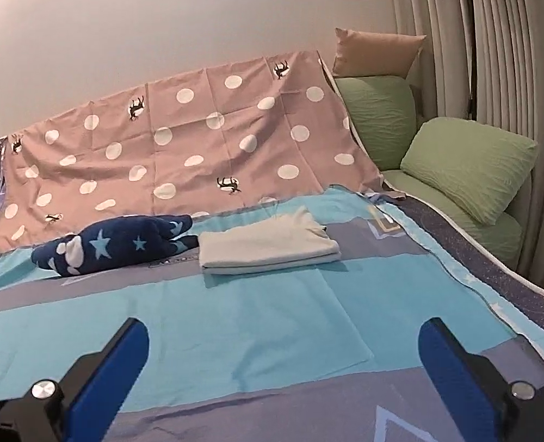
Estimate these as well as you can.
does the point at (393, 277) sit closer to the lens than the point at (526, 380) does Nope
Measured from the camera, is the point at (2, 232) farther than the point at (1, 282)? Yep
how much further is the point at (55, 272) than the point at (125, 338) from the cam 54cm
